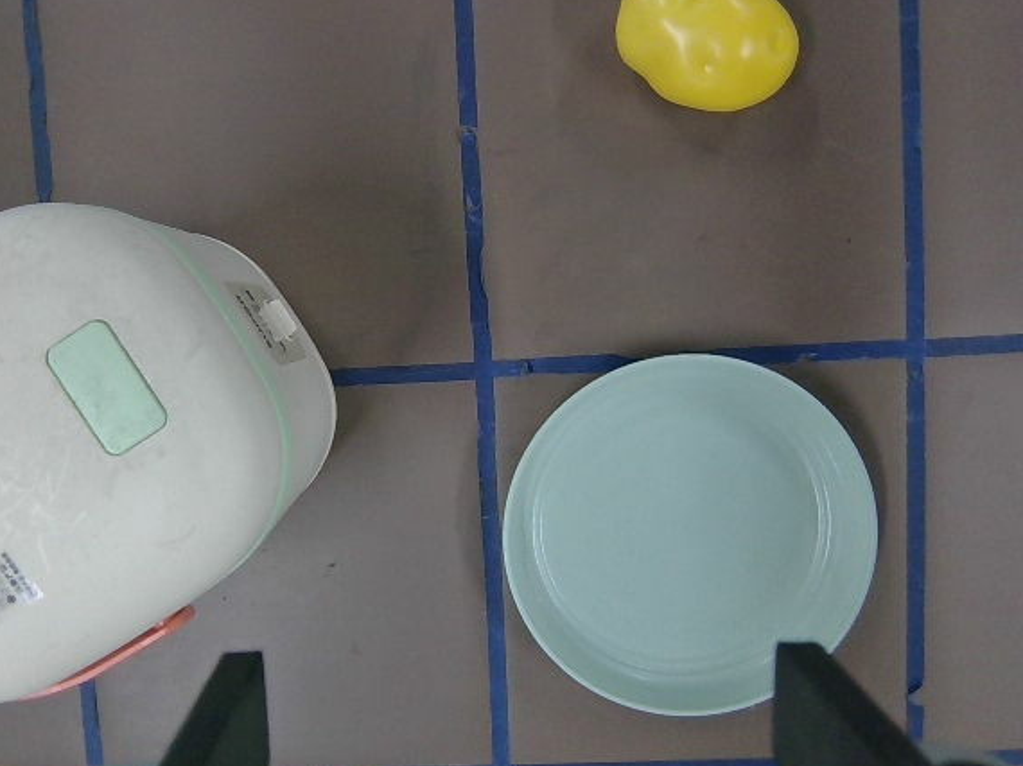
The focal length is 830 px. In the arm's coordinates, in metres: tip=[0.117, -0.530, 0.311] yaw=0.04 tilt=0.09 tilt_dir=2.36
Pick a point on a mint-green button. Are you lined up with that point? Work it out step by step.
Mint-green button: at (92, 363)
Going straight down, the gripper lands at: (509, 447)
Offset right in the image ≈ -0.149 m
Offset up in the image ≈ 0.057 m
Image right, in the arm's axes = (cos(yaw), sin(yaw)) = (cos(0.04), sin(0.04)) = (0.999, 0.040)
Image up, in the arm's axes = (-sin(yaw), cos(yaw)) = (-0.040, 0.999)
Move = offset right × image right + offset up × image up = -0.149 × (0.999, 0.040) + 0.057 × (-0.040, 0.999) = (-0.151, 0.051) m
Target = tip + move = (0.117, -0.530) + (-0.151, 0.051) = (-0.034, -0.479) m
Length of the move = √((-0.151)² + 0.051²) = 0.159 m
Lined up (within 0.02 m)? 0.159 ≥ 0.02, so no
